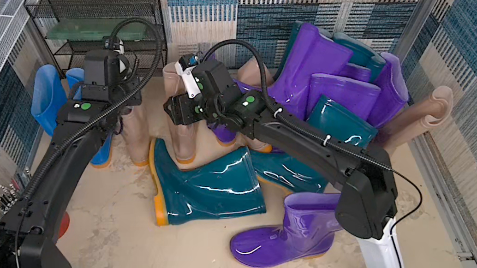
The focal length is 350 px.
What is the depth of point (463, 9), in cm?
91.8
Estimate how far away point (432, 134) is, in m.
1.07
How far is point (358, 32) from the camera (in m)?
1.17
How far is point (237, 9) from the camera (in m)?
1.09
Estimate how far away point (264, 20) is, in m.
1.12
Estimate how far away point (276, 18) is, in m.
1.12
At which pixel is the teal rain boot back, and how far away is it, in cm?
(361, 54), 92.5 cm
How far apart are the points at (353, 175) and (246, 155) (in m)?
0.41
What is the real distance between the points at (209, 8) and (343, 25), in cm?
44.5
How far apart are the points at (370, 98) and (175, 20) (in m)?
0.62
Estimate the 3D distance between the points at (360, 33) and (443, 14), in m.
0.24
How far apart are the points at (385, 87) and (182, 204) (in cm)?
56.8
